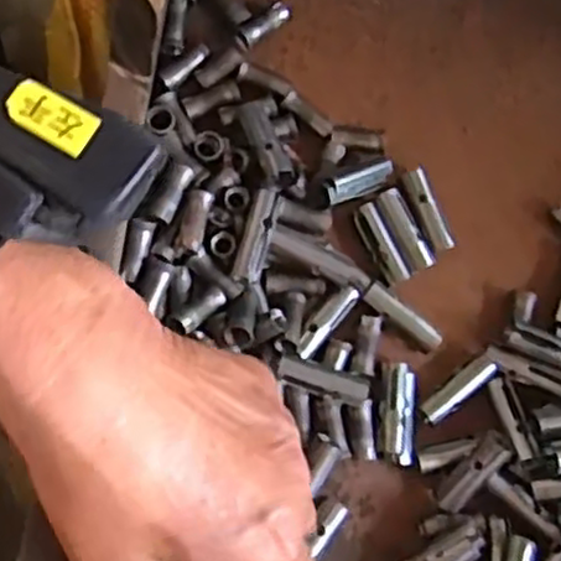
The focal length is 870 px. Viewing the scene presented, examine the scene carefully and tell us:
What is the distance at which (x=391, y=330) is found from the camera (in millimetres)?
376

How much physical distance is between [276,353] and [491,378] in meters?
0.09

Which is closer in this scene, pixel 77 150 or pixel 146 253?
pixel 77 150

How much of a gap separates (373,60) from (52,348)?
22.3 cm

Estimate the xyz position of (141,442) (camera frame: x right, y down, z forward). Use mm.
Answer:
(-39, 46, 245)

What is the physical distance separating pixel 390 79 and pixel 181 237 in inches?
5.12

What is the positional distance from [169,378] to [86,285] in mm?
37

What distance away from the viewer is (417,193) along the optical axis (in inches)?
14.78

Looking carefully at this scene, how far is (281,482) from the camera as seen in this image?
0.27 m

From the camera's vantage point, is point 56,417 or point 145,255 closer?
point 56,417

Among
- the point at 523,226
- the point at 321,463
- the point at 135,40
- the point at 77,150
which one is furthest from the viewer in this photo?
the point at 523,226

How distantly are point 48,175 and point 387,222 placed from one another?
0.18m

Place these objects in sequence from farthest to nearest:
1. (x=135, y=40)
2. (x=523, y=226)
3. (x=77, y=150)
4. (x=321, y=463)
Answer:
(x=523, y=226) → (x=321, y=463) → (x=135, y=40) → (x=77, y=150)

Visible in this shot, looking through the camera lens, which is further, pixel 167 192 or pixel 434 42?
pixel 434 42

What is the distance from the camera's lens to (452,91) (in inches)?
15.85

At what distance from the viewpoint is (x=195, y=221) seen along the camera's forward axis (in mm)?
337

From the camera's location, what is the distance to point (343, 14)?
39.5cm

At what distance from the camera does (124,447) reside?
0.24 meters

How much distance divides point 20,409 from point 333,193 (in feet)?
0.55

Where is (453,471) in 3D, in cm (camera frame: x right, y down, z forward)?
(6.9, 7.6, 36.0)

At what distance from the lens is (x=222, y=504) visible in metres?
0.26

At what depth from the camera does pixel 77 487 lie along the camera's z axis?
0.24 metres

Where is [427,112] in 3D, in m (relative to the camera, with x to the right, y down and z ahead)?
(0.066, -0.076, 0.398)
